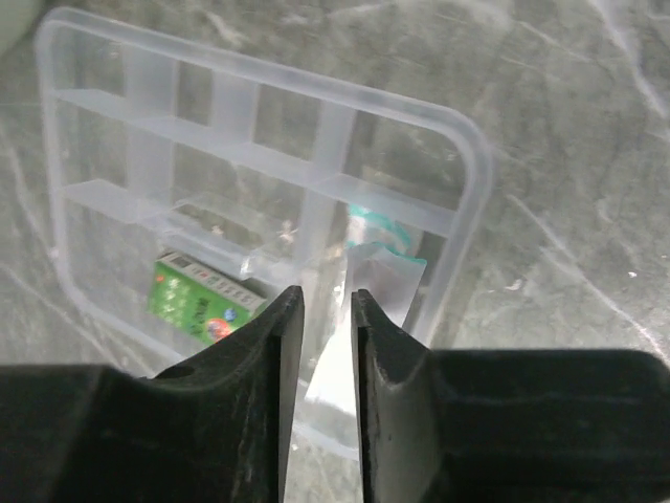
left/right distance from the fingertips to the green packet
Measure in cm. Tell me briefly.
7.0 cm left, roughly.
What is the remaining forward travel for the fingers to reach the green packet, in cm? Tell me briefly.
2.7 cm ahead.
